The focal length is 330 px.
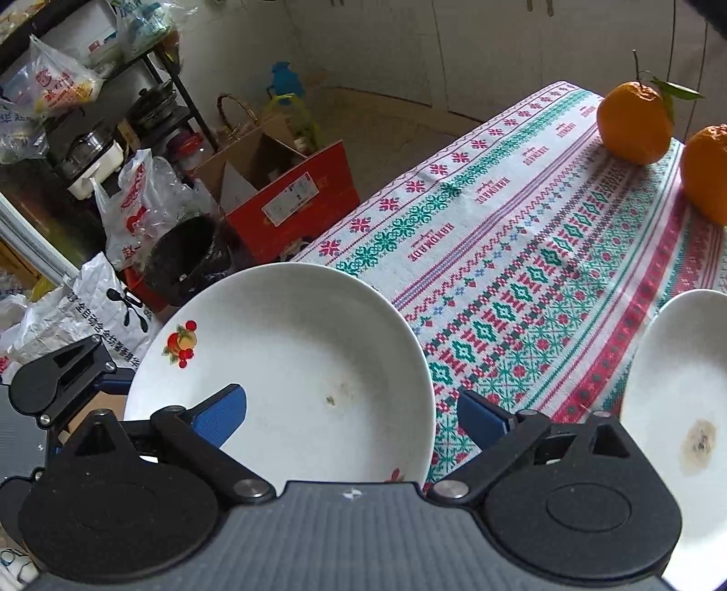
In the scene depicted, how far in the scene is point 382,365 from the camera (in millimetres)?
170

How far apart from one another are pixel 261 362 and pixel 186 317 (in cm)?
6.0

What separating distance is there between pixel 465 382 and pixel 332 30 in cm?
158.8

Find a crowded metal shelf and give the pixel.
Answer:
(91, 113)

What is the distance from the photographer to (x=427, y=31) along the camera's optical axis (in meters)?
0.831

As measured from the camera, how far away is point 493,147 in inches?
10.10

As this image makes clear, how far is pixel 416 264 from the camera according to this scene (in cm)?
21.5

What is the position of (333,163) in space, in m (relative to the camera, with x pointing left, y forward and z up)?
(0.042, 0.712, 0.334)

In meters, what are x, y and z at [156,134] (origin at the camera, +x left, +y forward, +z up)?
(0.745, 1.002, 0.678)

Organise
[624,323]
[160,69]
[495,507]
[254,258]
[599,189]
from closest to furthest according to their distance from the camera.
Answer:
[495,507], [624,323], [599,189], [254,258], [160,69]

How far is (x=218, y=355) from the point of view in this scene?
8.20 inches

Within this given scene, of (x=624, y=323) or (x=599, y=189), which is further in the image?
(x=599, y=189)

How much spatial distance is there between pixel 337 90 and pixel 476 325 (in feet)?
5.434

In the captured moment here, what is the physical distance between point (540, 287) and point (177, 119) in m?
1.330

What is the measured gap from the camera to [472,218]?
22.2cm

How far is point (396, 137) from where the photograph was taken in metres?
1.241

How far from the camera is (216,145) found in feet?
3.624
